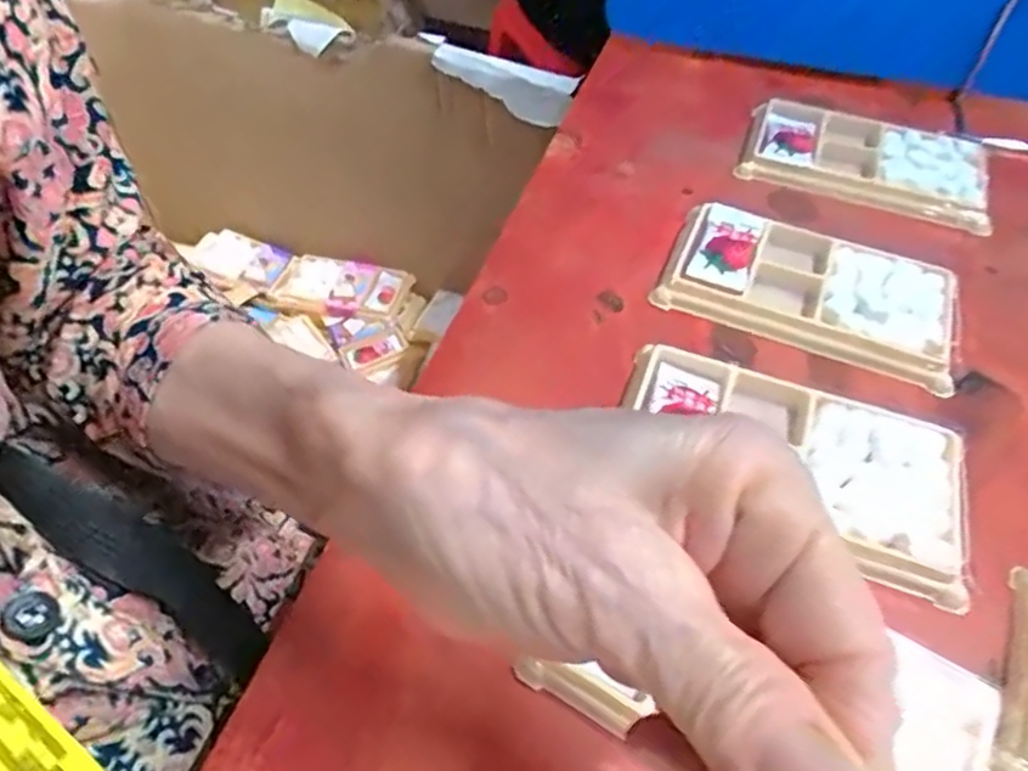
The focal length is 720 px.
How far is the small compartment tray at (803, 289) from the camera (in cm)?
35.3
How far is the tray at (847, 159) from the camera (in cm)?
42.2
